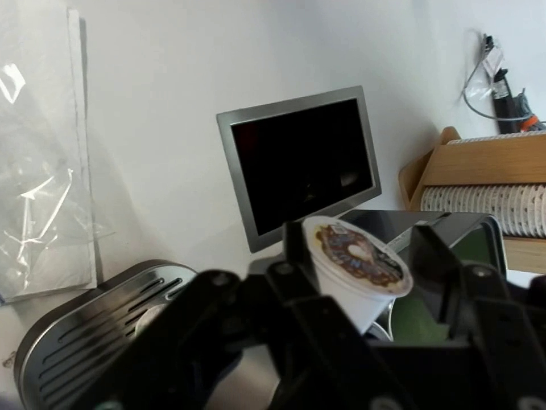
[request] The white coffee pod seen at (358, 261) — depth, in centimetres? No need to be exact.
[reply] 15
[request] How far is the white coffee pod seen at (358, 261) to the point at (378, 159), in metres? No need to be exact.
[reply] 0.59
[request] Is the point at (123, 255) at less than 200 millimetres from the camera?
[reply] nope
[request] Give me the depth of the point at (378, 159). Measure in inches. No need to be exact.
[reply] 28
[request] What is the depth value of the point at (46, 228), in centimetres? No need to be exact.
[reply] 40
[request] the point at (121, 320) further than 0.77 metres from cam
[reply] nope
